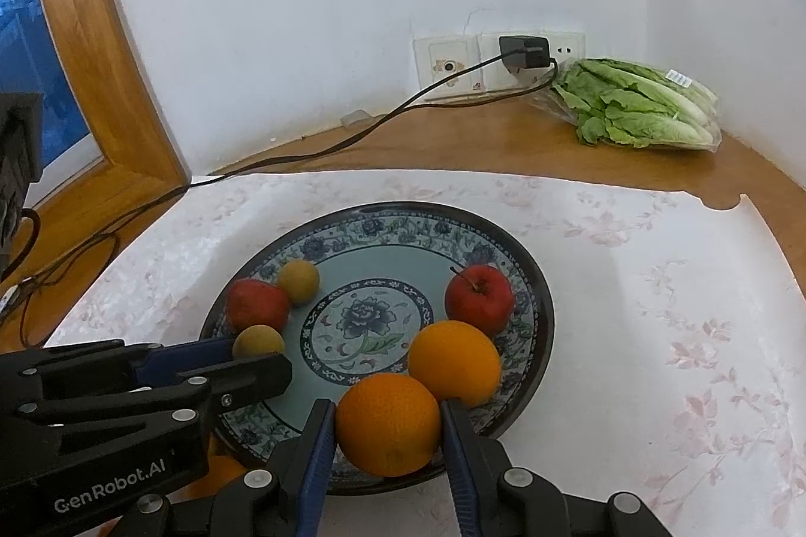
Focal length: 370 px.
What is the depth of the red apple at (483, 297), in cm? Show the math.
True size ≈ 2.9 cm
Edge pixels: (449, 282), (512, 311)
Size in pixels = √((512 − 449)² + (311 − 282)²) = 69 px
Distance from the camera = focal length × true size ÷ size in pixels = 370 × 2.9 ÷ 69 = 15.6 cm
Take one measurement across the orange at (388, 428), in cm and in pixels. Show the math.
True size ≈ 3.3 cm
Edge pixels: (388, 373), (388, 476)
Size in pixels = 476 − 373 = 103 px
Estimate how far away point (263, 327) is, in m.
0.159
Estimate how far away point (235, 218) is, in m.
0.302
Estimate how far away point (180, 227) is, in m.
0.320
